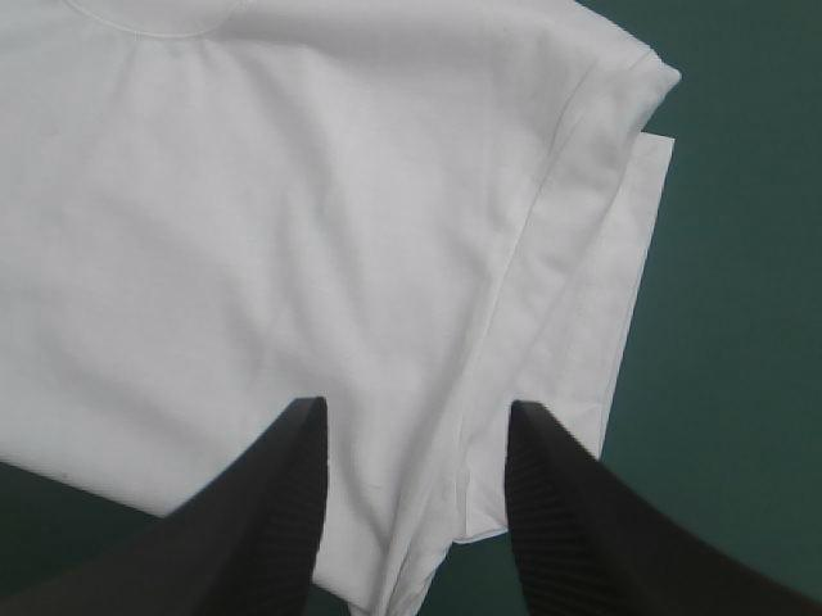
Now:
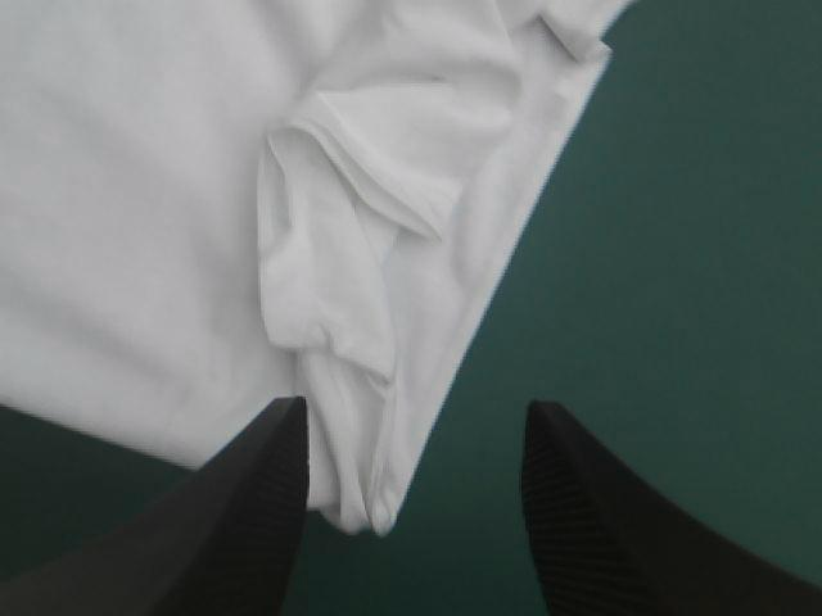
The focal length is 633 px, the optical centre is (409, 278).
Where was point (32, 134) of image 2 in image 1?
[99, 233]
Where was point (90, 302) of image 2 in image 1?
[143, 375]
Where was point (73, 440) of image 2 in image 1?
[125, 507]
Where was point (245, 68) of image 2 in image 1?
[275, 165]
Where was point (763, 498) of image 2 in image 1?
[813, 543]
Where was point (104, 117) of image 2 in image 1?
[158, 215]
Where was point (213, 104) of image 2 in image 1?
[248, 197]
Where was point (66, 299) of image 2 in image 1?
[122, 374]
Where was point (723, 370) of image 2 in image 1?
[749, 409]
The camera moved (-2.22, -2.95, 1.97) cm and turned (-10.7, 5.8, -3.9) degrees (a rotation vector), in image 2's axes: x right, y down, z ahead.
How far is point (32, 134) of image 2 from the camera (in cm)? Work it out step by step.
In image 1: (99, 233)
Lens distortion: small
With the camera's turn undone = (99, 233) rotated by (10.7, -5.8, 3.9) degrees = (10, 79)
Shift in y = 79 − 134 = -55 px
Pixels from centre = 79 − 278 = -199 px
Depth = (focal length × move down − pixels from centre × move ahead) / shift = (633 × (-2.95) − (-199) × 1.97) / (-55) = (-1867.35 − (-392.03)) / (-55) = -1475.32 / (-55) = 26.8 cm
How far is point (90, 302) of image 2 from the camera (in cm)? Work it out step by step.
In image 1: (143, 375)
Lens distortion: small
With the camera's turn undone = (143, 375) rotated by (10.7, -5.8, 3.9) degrees = (64, 237)
Shift in y = 237 − 302 = -65 px
Pixels from centre = 237 − 278 = -41 px
Depth = (focal length × move down − pixels from centre × move ahead) / shift = (633 × (-2.95) − (-41) × 1.97) / (-65) = (-1867.35 − (-80.77)) / (-65) = -1786.58 / (-65) = 27.5 cm
